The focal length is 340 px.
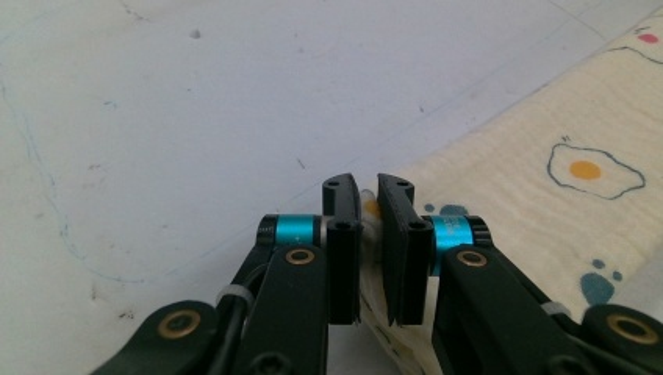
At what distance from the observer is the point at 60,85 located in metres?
0.17

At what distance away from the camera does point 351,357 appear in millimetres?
109

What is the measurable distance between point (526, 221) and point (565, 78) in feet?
0.35

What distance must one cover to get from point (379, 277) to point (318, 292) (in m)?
0.04

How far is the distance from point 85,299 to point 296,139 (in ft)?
0.33

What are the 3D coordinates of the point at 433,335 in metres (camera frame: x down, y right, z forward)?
(0.033, 0.023, 0.076)

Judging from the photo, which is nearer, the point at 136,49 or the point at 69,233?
the point at 69,233

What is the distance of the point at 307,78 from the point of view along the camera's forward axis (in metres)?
0.17

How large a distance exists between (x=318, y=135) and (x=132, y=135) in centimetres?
8.4

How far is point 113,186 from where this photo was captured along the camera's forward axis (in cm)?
14.0

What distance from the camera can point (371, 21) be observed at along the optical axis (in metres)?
0.20

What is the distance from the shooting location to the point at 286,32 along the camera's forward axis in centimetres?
18.8

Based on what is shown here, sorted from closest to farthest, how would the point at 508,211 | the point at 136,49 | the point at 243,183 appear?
the point at 508,211 → the point at 243,183 → the point at 136,49

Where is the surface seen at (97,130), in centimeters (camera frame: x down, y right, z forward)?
(-2.6, -10.6, 15.3)

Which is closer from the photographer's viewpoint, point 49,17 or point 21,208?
point 21,208

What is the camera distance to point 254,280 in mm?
71

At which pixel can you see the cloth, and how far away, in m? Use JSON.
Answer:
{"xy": [532, 157], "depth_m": 0.136}

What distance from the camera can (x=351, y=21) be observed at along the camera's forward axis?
0.638 feet
